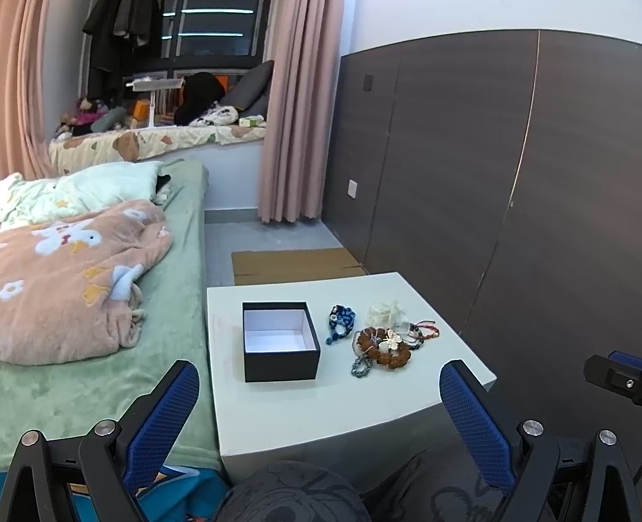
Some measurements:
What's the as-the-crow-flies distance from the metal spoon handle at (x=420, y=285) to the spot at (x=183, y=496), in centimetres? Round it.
no metal spoon handle in view
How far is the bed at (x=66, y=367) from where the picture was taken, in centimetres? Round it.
around 33 cm
